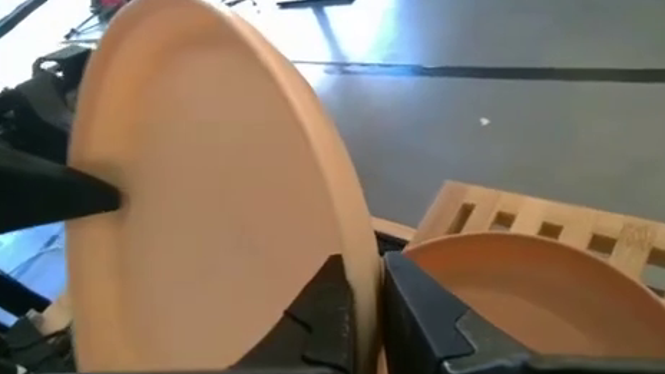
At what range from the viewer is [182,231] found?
0.18m

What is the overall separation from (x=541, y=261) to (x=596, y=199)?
131.8cm

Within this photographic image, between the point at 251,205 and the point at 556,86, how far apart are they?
1.86 metres

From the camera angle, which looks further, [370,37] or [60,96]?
[370,37]

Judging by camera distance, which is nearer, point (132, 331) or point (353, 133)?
point (132, 331)

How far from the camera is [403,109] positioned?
81.29 inches

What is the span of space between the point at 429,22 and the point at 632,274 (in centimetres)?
242.4

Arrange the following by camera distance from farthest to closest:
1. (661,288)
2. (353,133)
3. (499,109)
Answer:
(353,133)
(499,109)
(661,288)

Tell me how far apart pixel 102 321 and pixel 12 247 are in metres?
2.95

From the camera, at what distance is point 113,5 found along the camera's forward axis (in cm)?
206.9

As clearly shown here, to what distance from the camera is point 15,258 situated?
2478mm

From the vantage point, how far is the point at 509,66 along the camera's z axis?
1.94 m

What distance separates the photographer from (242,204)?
6.04 inches

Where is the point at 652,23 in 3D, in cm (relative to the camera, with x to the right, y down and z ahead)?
(118.7, -60.6, 175.4)

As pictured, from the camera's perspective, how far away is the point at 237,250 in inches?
6.23

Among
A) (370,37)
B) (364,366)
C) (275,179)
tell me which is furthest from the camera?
(370,37)

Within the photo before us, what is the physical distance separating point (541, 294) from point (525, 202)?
0.214 feet

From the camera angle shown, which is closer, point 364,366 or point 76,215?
point 364,366

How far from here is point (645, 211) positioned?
4.247 feet

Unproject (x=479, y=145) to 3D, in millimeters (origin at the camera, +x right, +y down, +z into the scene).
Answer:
(538, -152, 1725)

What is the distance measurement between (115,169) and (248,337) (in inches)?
4.27

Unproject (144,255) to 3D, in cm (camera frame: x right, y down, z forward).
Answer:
(-8.4, 3.1, 20.4)

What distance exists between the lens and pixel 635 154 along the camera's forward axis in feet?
4.68
